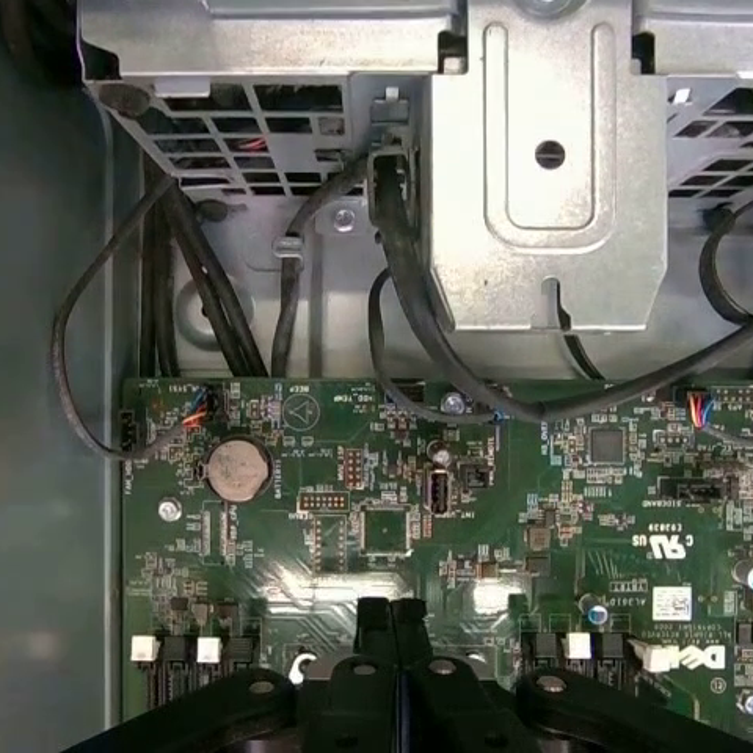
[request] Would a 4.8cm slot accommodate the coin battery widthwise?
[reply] yes
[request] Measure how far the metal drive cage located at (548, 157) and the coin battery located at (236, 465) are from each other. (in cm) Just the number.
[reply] 13.1
